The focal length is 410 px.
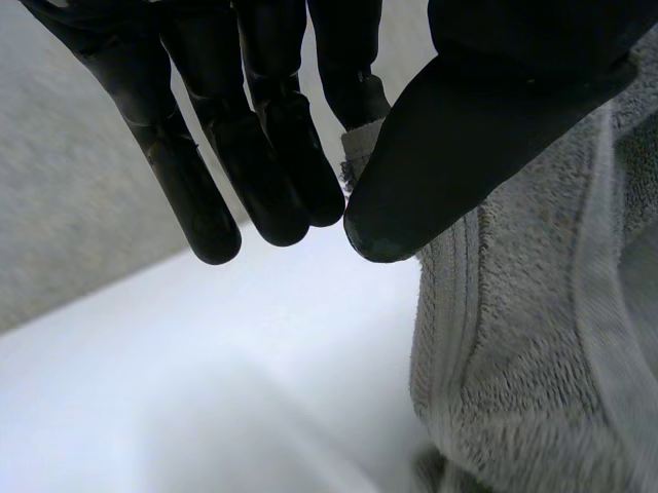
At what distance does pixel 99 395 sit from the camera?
1.333 feet

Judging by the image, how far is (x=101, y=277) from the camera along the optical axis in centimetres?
61.1

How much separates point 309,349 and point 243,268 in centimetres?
22.4

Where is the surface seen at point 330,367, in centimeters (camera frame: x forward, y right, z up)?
(35.7, 0.0, -10.4)

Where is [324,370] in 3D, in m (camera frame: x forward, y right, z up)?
(0.355, -0.005, -0.106)

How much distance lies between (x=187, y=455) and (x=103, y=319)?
29.9cm

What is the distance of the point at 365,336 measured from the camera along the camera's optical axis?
0.385 m

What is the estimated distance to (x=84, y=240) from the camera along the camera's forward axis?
0.588 metres

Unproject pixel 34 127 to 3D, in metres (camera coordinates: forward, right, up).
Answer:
(0.524, -0.387, 0.160)

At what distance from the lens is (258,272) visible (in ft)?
1.794

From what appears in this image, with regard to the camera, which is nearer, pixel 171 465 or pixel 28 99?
pixel 171 465

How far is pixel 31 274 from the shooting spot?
22.07 inches

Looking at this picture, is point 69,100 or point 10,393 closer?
point 10,393

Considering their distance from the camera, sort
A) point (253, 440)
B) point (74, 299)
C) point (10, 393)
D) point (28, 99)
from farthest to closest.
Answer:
1. point (74, 299)
2. point (28, 99)
3. point (10, 393)
4. point (253, 440)

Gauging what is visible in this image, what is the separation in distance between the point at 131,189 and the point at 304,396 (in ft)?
1.460

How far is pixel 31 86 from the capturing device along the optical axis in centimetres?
51.3

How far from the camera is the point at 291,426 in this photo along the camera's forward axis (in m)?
0.310

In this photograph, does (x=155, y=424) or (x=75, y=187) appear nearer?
(x=155, y=424)

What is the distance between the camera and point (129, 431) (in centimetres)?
35.6

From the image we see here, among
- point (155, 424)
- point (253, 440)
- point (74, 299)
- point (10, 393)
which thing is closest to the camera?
point (253, 440)

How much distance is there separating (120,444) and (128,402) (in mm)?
49

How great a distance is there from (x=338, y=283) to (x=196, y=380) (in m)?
0.185

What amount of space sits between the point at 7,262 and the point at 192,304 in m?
0.268
